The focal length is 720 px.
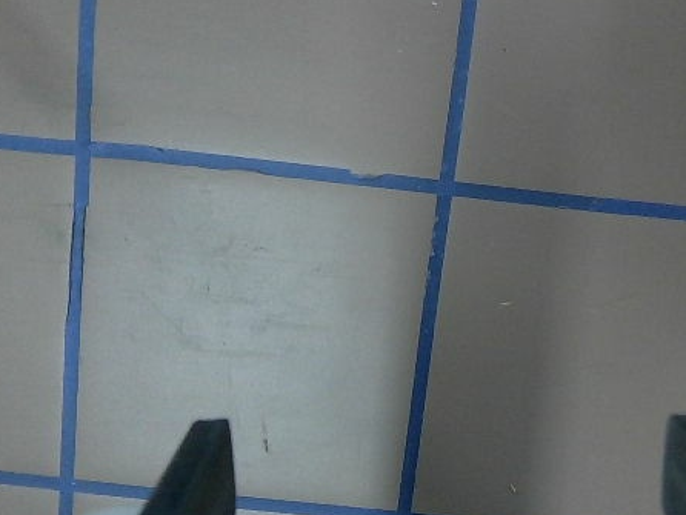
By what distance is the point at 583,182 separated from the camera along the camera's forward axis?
0.460 meters

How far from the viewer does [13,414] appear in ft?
1.672

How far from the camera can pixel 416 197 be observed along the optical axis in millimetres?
469

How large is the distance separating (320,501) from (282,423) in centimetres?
6.3

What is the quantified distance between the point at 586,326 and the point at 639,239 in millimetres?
68

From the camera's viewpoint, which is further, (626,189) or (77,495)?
(77,495)

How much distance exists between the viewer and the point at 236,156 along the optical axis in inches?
18.57

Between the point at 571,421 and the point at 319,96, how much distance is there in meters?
0.278

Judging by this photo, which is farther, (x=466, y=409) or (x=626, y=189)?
(x=466, y=409)

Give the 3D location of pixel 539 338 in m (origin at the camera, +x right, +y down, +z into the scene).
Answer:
(0.132, 0.055, 0.478)

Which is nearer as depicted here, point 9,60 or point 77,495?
point 9,60

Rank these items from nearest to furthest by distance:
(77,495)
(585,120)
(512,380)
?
(585,120)
(512,380)
(77,495)

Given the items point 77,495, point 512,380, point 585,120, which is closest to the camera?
point 585,120

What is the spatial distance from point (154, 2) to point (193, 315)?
20.2 cm

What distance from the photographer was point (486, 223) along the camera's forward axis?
0.468 m

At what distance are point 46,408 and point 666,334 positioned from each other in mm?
425

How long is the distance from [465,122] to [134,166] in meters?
0.216

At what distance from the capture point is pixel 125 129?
47.4 cm

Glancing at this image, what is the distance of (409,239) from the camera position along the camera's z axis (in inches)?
18.63

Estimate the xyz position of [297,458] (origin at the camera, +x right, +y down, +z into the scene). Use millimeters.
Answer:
(-31, 140, 502)

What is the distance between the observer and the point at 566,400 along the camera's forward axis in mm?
484

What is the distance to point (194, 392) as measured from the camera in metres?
0.499

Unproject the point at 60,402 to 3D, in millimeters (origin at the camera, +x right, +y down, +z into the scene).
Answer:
(-192, 99, 506)
